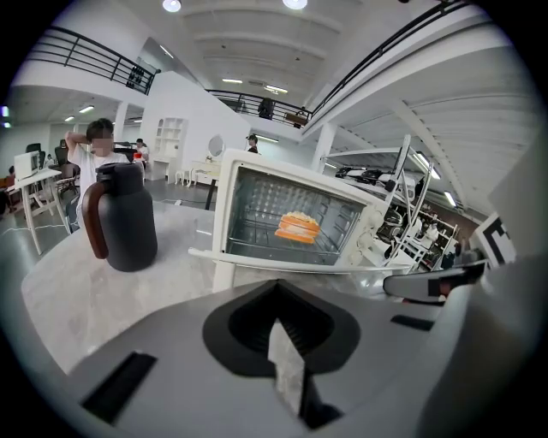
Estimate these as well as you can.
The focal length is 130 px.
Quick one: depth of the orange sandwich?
33.0 cm.
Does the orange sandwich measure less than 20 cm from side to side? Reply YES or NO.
YES.
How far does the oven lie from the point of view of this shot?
The camera is 30.0 cm from the oven.
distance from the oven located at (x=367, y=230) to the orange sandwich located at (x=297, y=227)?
Looks like 19.4 cm.
